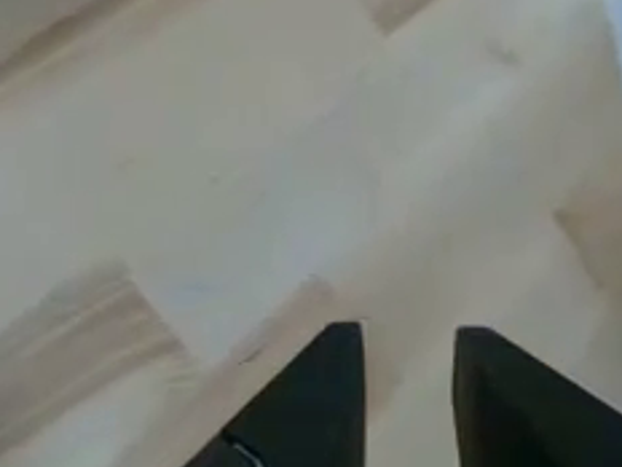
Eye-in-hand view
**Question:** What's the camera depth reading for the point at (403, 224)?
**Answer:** roughly 28.4 centimeters

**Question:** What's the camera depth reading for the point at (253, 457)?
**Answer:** roughly 7.1 centimeters

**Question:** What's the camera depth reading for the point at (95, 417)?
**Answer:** roughly 22.6 centimeters

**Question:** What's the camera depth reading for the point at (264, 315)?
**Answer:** roughly 25.4 centimeters

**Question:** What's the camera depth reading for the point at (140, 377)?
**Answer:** roughly 23.4 centimeters

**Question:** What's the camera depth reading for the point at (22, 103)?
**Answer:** roughly 23.6 centimeters

